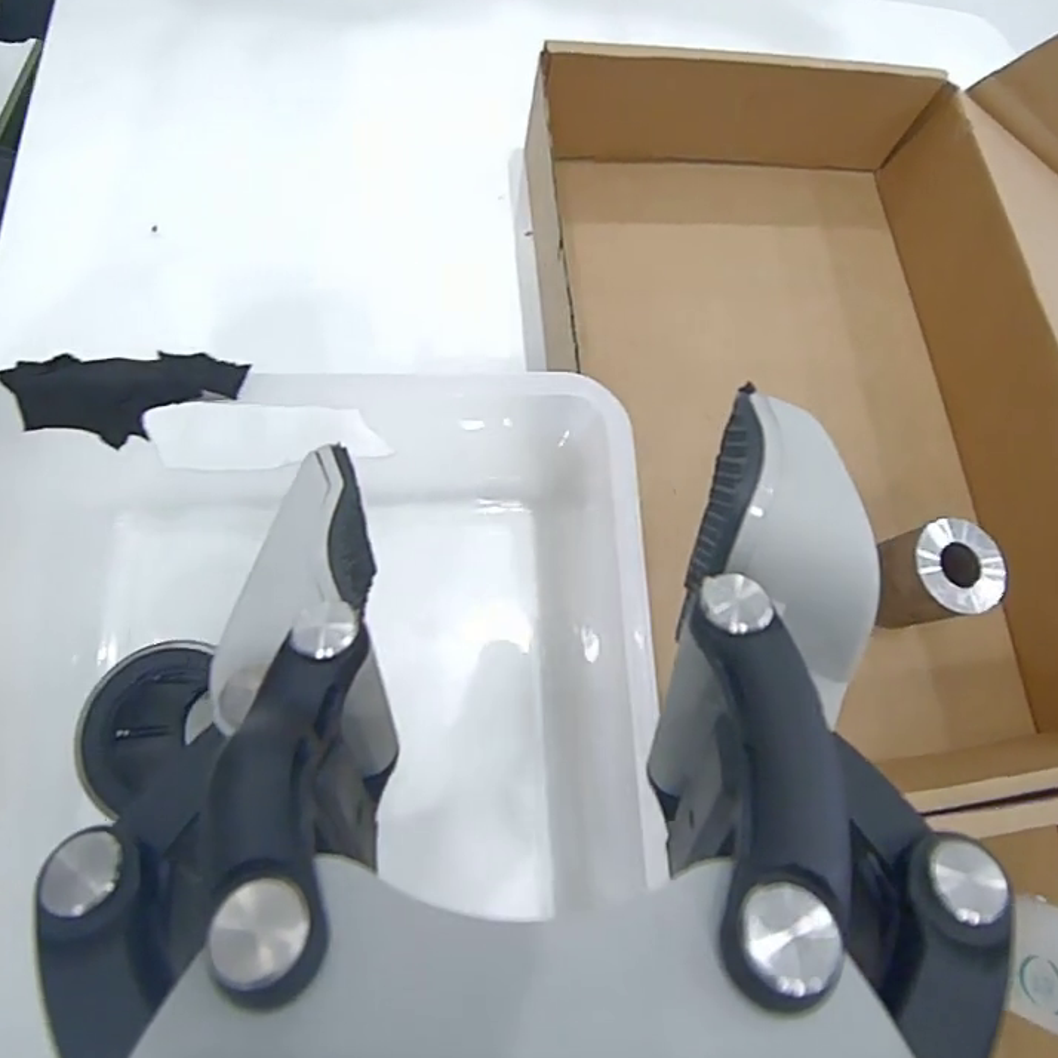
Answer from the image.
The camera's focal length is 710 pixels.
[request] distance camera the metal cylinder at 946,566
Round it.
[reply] Roughly 0.28 m.
